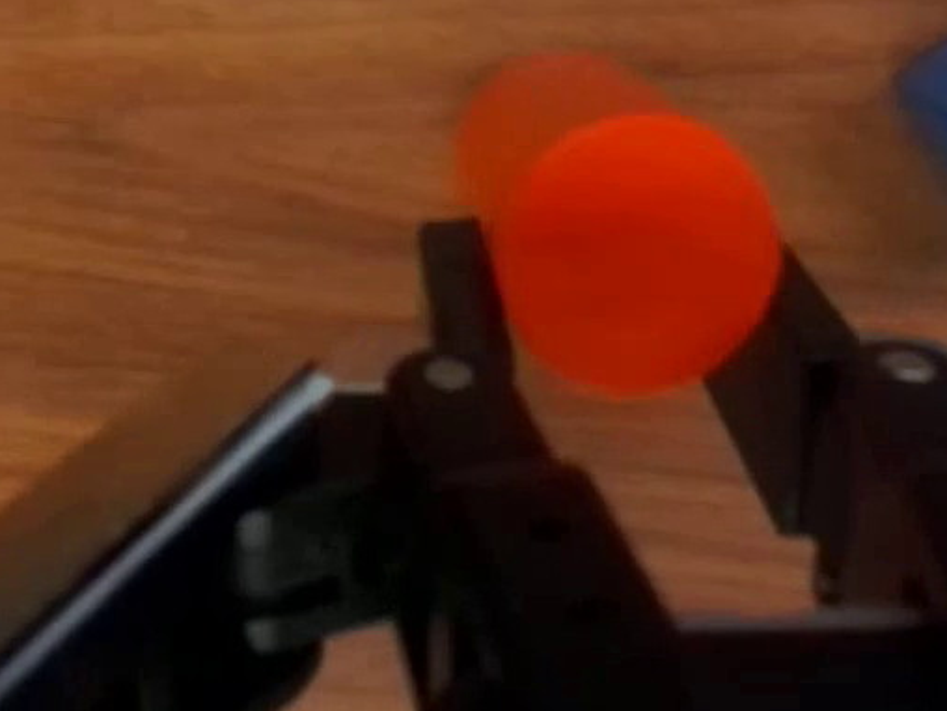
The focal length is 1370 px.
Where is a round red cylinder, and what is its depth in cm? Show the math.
Location: (634, 254)
Edges: (491, 265), (751, 167)
Size in pixels = √((751 − 491)² + (265 − 167)²) = 278 px
Actual size ≈ 3.0 cm
Distance = focal length × actual size ÷ size in pixels = 1370 × 3.0 ÷ 278 = 14.8 cm
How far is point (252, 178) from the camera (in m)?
0.21
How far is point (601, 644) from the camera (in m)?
0.08
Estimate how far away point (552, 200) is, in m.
0.15
